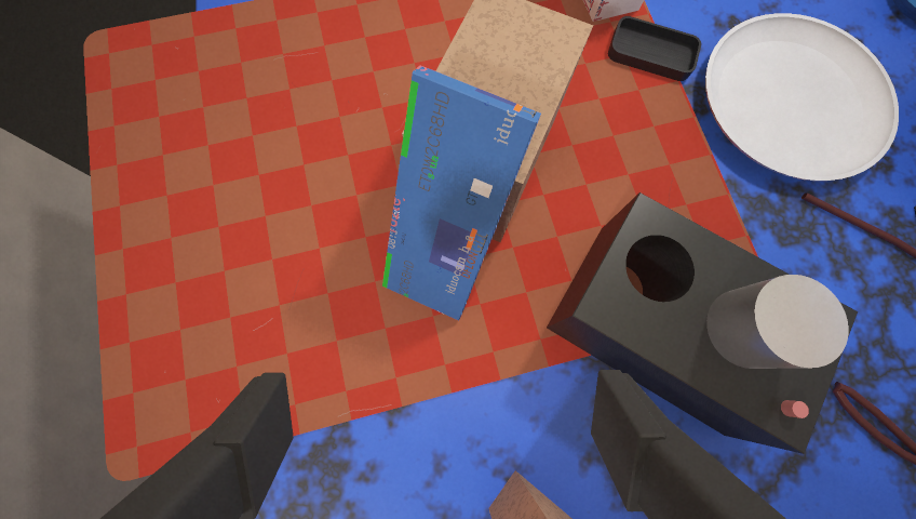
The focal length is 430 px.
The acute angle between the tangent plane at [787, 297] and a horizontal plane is 0°.
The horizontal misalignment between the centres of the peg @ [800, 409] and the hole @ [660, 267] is 9cm.
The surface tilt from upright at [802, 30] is 52°.
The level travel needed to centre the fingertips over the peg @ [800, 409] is 17cm.
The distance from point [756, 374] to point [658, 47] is 26cm.
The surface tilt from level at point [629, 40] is 0°.
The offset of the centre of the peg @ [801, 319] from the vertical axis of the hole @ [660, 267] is 5cm.
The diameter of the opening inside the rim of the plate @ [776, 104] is 13cm.
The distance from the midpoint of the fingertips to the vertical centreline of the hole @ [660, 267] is 13cm.
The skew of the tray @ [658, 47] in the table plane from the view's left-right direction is 19°.
